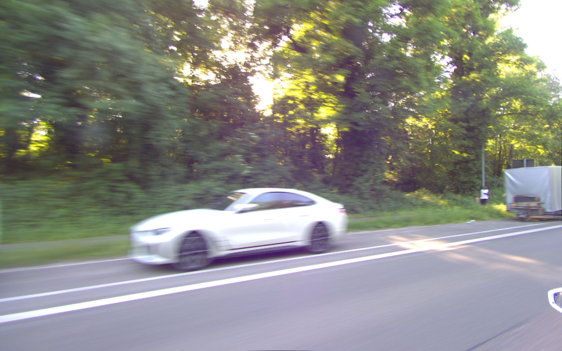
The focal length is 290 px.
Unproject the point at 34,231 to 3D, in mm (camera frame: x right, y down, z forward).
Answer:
(-7434, 1539, 8624)

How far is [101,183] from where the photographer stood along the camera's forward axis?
10504 millimetres

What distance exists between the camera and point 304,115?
1602 cm

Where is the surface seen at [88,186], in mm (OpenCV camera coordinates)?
(-7174, 319, 10642)

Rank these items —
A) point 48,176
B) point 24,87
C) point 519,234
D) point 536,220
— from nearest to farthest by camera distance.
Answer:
point 519,234 → point 24,87 → point 48,176 → point 536,220

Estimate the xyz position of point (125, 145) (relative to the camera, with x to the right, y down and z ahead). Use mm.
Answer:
(-6204, -1206, 11361)

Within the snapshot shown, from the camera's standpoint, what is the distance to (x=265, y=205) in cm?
621

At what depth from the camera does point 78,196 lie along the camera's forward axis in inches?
416

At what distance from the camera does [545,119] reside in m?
20.9

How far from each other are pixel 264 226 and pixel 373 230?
17.0 ft

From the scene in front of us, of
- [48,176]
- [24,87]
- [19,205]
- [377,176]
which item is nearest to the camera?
[19,205]

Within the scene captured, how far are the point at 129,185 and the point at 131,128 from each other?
7.60 feet

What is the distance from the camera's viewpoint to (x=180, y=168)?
43.7ft

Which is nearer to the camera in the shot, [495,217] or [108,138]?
[108,138]

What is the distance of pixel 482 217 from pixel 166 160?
600 inches

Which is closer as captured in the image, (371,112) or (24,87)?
(24,87)

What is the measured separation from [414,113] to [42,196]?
17.4 m

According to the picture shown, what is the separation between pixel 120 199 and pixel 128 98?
3.83 metres

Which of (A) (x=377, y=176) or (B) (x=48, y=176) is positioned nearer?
(B) (x=48, y=176)

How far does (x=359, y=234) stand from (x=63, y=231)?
9137 millimetres

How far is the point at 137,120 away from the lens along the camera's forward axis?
37.6 ft

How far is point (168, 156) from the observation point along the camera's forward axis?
1338 centimetres

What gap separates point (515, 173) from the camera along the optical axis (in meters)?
13.9
